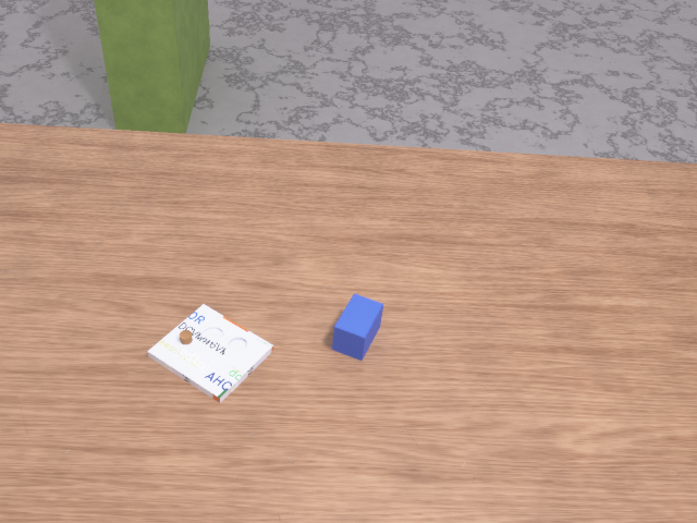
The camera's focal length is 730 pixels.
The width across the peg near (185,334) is 1.4 cm.
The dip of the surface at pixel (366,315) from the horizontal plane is 0°.
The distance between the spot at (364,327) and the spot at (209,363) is 17.4 cm.
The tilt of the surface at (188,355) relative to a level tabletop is 0°.
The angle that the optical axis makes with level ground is 43°.
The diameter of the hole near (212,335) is 2.5 cm.
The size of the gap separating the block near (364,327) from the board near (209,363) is 6.7 cm.
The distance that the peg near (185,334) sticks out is 1.0 cm.
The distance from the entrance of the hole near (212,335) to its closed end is 0.3 cm.
